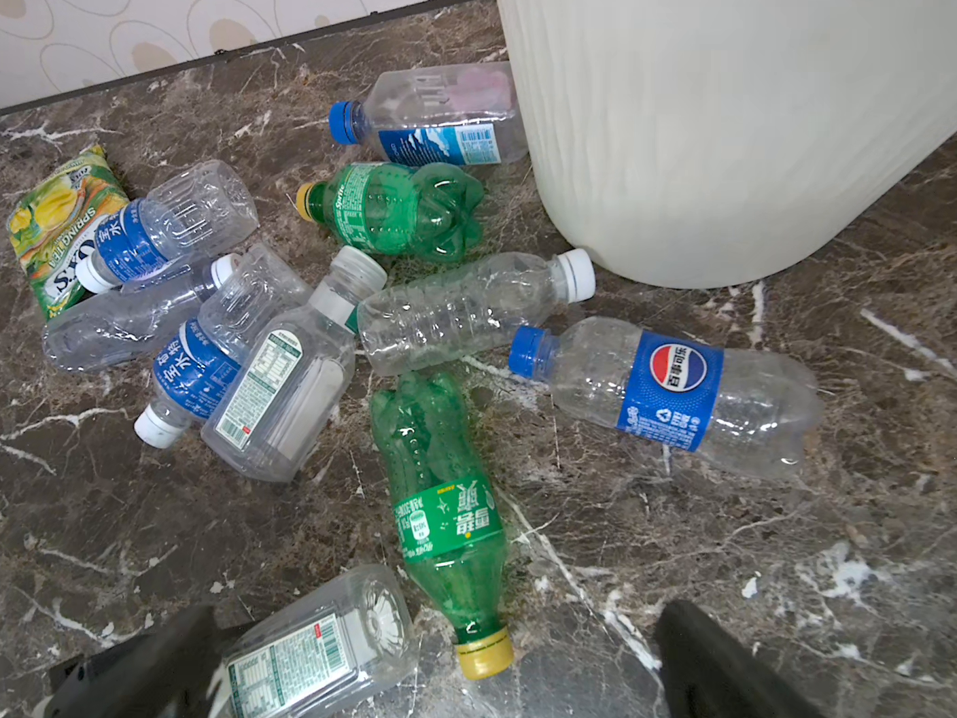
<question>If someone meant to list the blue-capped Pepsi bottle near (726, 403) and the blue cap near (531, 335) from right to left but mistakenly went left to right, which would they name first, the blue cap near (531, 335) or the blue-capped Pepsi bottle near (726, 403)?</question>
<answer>the blue cap</answer>
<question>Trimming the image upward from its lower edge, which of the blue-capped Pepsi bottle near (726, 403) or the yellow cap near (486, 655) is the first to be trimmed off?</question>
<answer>the yellow cap</answer>
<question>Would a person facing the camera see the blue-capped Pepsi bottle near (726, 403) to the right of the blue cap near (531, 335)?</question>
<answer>no</answer>
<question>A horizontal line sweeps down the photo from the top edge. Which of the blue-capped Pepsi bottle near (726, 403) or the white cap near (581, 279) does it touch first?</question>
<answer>the white cap</answer>
